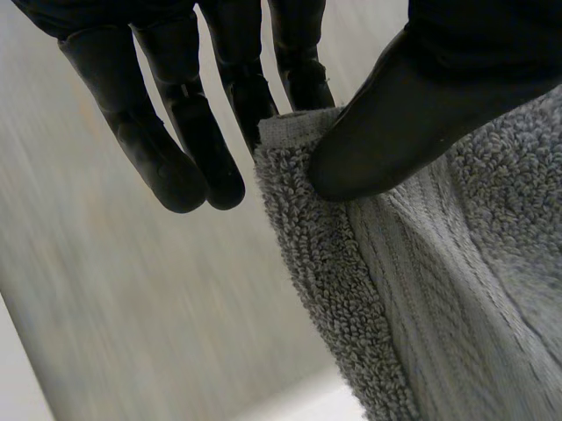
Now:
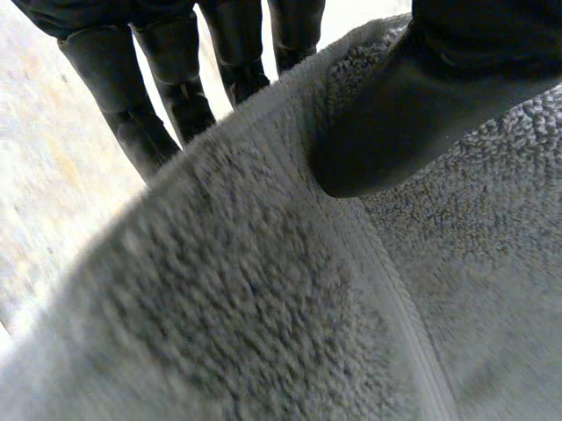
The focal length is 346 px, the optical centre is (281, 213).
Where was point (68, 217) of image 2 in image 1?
[80, 166]
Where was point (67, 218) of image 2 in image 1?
[78, 167]
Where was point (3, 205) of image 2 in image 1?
[12, 145]
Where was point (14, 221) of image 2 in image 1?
[21, 163]
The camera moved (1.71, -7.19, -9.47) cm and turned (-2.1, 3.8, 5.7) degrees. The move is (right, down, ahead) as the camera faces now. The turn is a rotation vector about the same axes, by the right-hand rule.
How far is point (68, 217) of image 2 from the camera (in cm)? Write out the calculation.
Match in image 1: (80, 166)
Lens distortion: small
Corrected for the turn = (80, 166) rotated by (2.1, -3.8, -5.7) degrees = (42, 173)
Disparity in y = 173 - 217 = -44 px
Pixels from centre = 173 - 213 = -40 px
Depth = (focal length * move down - pixels from centre * move ahead) / disparity = (346 * (-7.19) - (-40) * (-9.47)) / (-44) = (-2487.74 - 378.8) / (-44) = -2866.54 / (-44) = 65.1 cm
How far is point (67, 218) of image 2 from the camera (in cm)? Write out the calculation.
Match in image 1: (78, 167)
Lens distortion: small
Corrected for the turn = (78, 167) rotated by (2.1, -3.8, -5.7) degrees = (40, 174)
Disparity in y = 174 - 218 = -44 px
Pixels from centre = 174 - 213 = -39 px
Depth = (focal length * move down - pixels from centre * move ahead) / disparity = (346 * (-7.19) - (-39) * (-9.47)) / (-44) = (-2487.74 - 369.33) / (-44) = -2857.07 / (-44) = 64.9 cm
